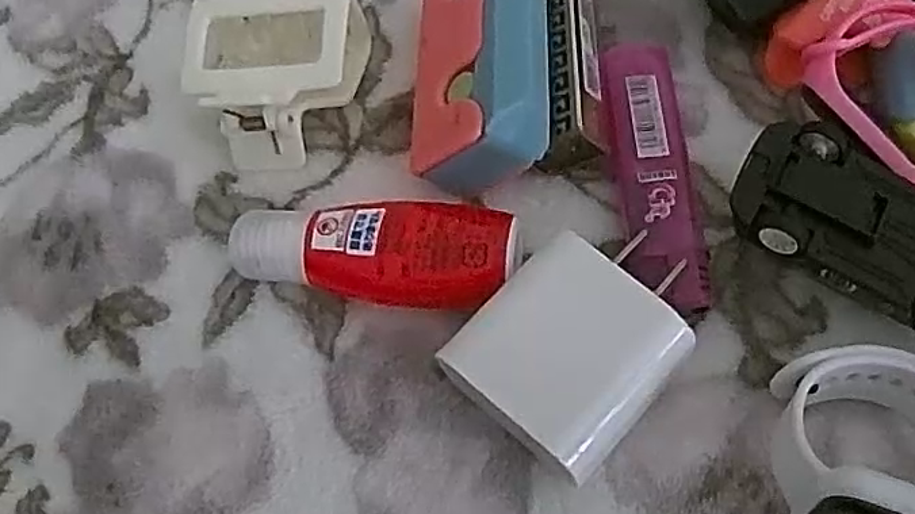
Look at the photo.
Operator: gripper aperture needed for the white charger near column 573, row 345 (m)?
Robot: 0.041 m
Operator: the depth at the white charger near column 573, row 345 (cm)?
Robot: 17.7 cm
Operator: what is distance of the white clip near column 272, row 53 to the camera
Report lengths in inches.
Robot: 8.4 in
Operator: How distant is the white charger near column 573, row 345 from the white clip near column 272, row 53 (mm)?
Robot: 120 mm
